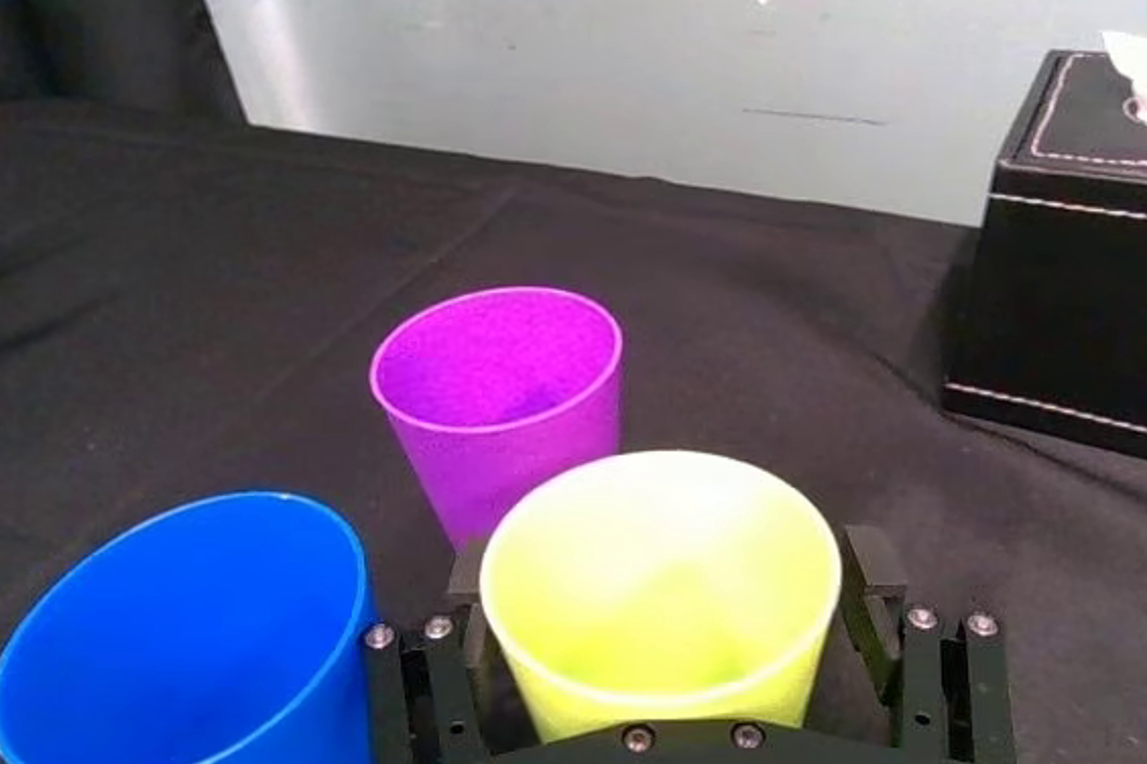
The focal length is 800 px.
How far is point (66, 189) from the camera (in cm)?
54.1
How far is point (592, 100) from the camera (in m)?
0.771
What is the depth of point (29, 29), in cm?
73.0
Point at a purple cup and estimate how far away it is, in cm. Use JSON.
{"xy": [497, 385], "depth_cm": 23.8}
